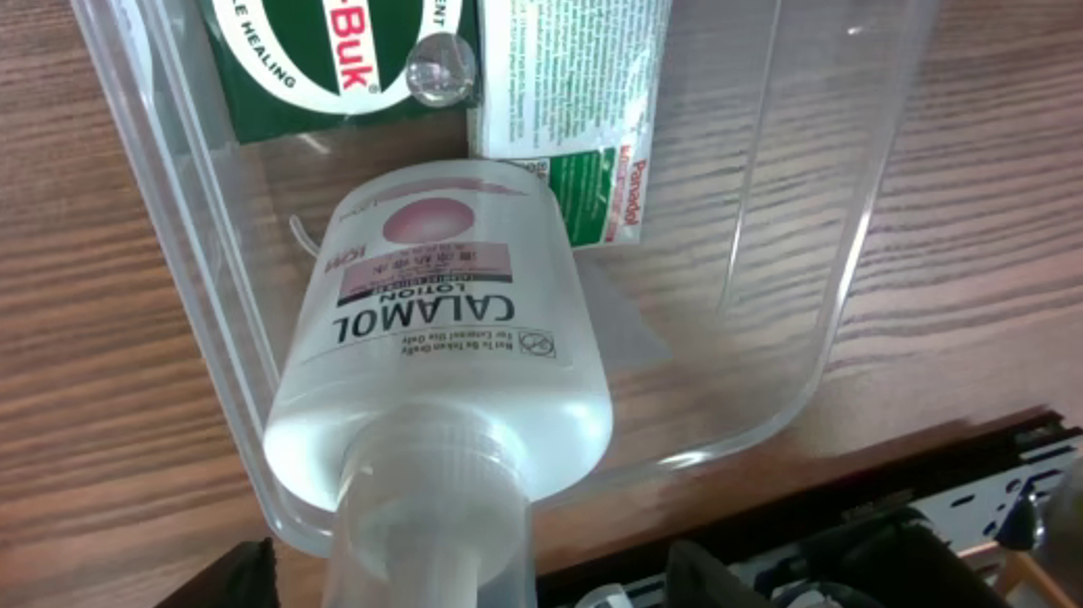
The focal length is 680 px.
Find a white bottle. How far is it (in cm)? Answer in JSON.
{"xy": [442, 413], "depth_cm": 10.9}
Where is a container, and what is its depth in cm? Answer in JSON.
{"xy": [794, 30], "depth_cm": 21.9}
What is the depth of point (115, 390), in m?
0.221
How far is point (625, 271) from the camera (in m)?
0.253
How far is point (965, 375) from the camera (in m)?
0.353
